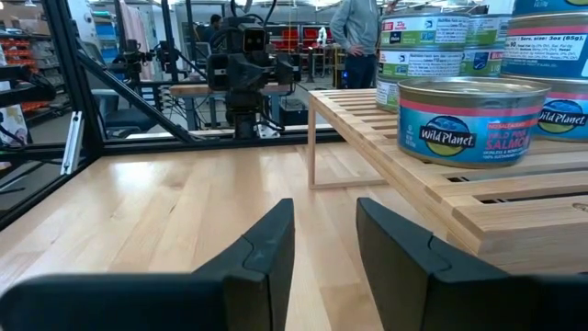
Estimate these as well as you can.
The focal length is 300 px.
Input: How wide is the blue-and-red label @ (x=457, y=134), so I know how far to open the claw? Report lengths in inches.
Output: About 1.2 in
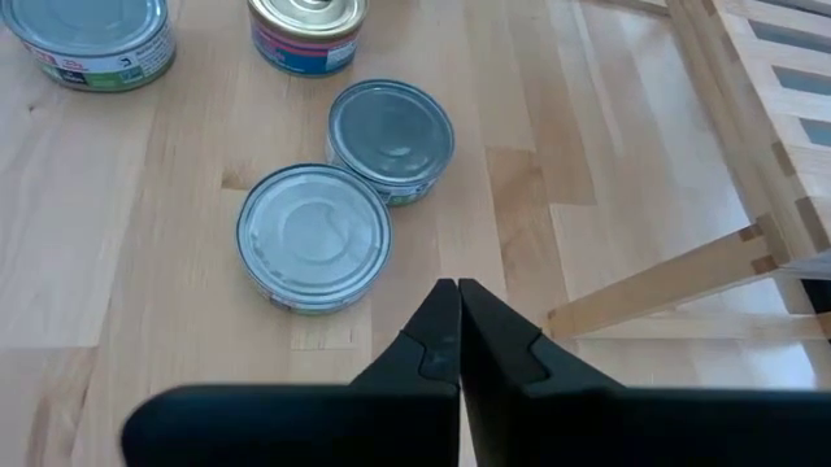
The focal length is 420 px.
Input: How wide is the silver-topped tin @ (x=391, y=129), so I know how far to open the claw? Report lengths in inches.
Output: About 3.3 in
